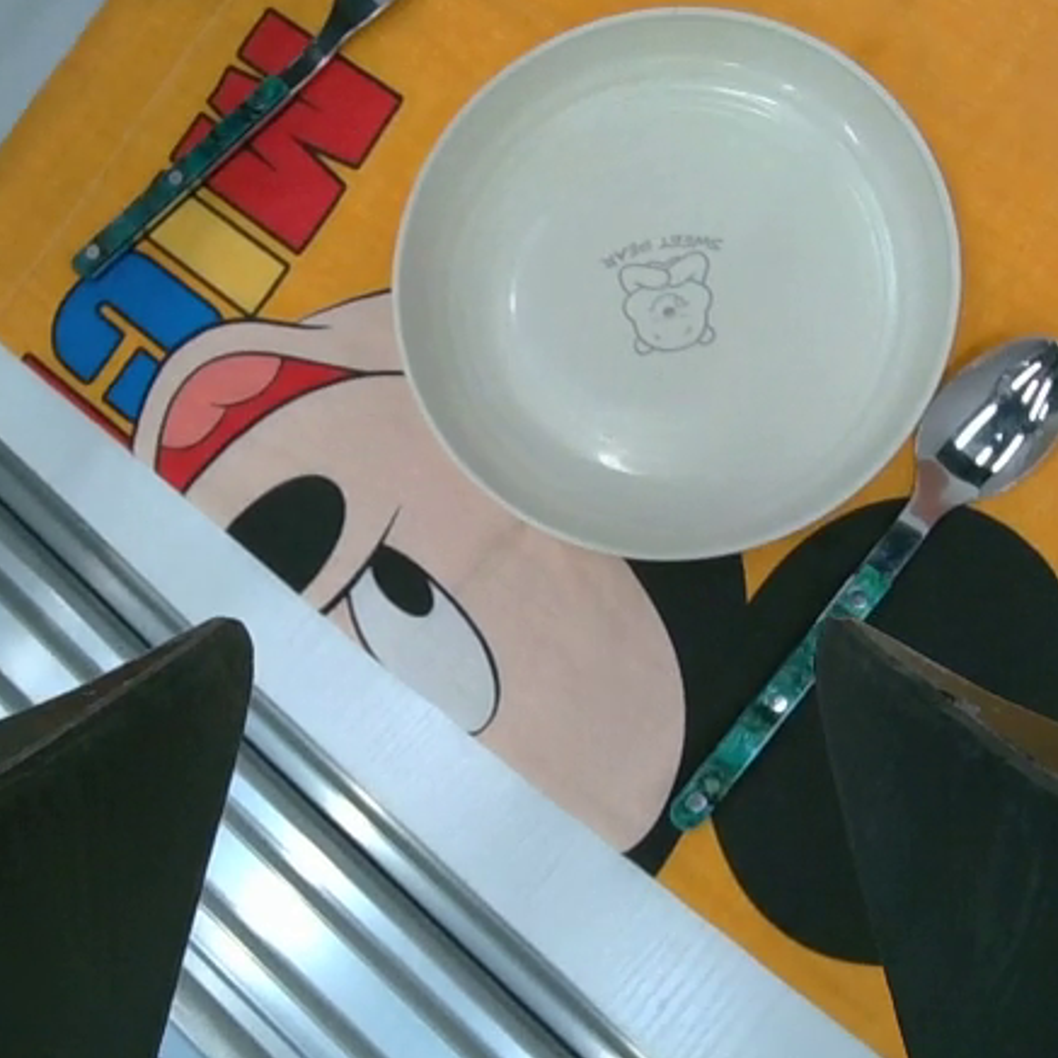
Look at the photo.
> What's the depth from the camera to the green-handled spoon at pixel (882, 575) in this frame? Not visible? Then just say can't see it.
~33.6 centimeters
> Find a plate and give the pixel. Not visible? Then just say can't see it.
(676, 284)
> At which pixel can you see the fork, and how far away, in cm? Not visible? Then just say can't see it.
(265, 102), 38.4 centimeters
